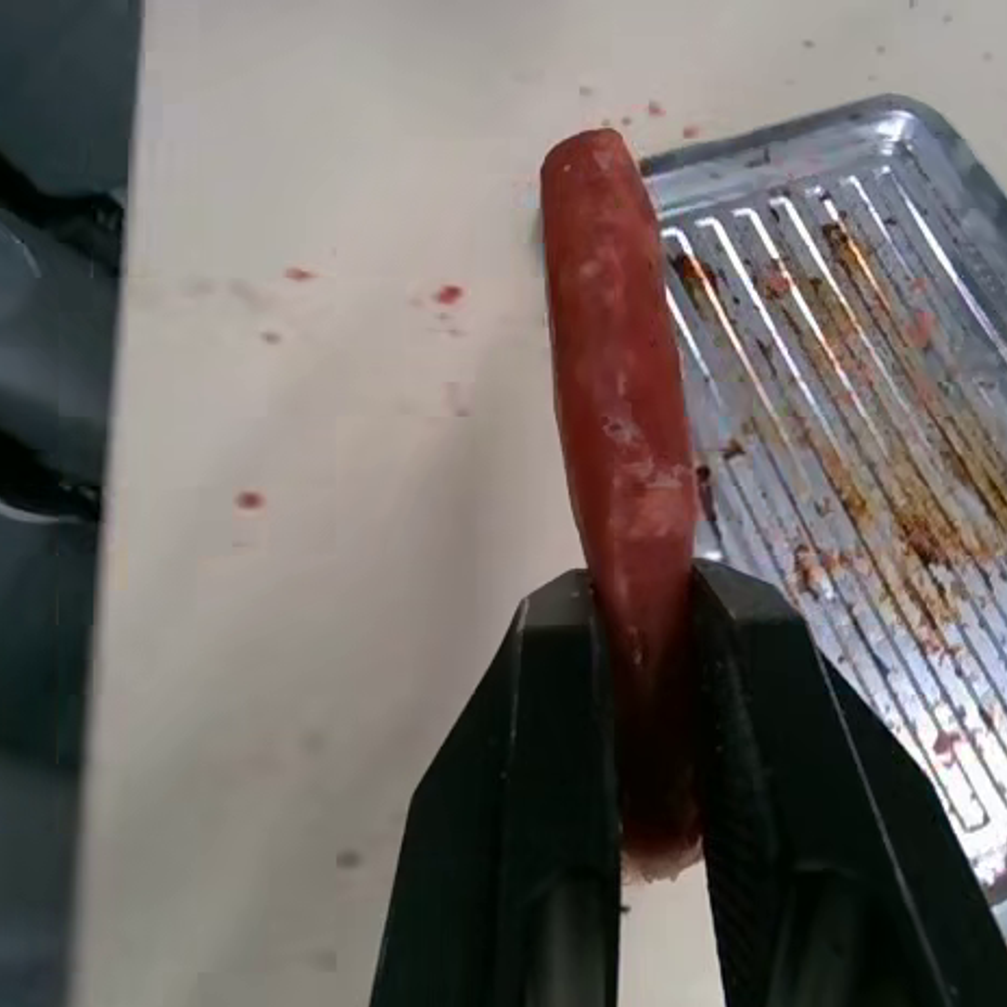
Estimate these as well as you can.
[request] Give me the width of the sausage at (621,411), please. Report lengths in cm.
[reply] 1.3 centimeters
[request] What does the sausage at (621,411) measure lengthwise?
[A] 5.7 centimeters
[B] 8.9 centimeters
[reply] [B]
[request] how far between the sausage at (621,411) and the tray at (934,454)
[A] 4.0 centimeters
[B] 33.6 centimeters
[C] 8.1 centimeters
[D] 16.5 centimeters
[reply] [D]
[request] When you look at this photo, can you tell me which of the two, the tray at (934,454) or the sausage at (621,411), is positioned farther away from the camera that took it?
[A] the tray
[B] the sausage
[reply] [A]
